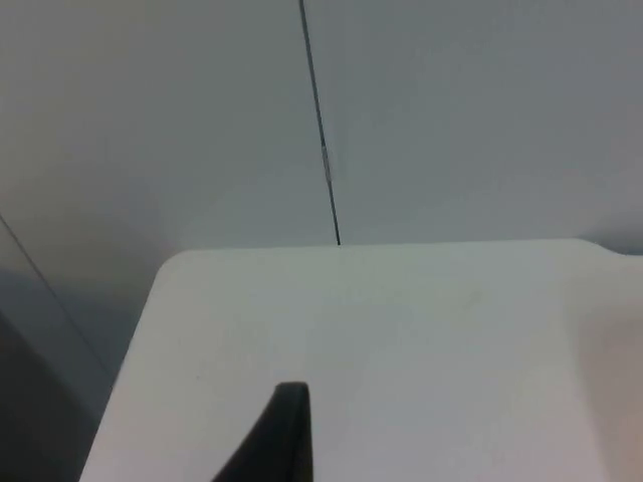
- How much distance separates the camera from the surface at (453, 39), in centimetres? Answer in JSON.
- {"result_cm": 53.7}
- Give me the range from the camera to the surface at (567, 136). (Unit: centimetres) Answer in JSON.
- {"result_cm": 60.0}
- Find the depth of the surface at (179, 51). (Unit: centimetres) Answer in JSON.
- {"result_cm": 56.2}
- Compute the depth of the surface at (307, 99) in camera coordinates. (Unit: centimetres) Answer in JSON.
- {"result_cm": 58.9}
- Find the distance between the surface at (567, 136) and the surface at (307, 99). (Unit: centimetres) Answer in JSON.
- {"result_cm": 25.3}
- Along the viewing direction, how far away is the surface at (150, 346), in centimetres? Answer in JSON.
- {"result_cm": 65.3}
- Give an estimate of the distance between the surface at (453, 39) and the surface at (70, 73). (Unit: centimetres) Answer in JSON.
- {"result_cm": 35.5}
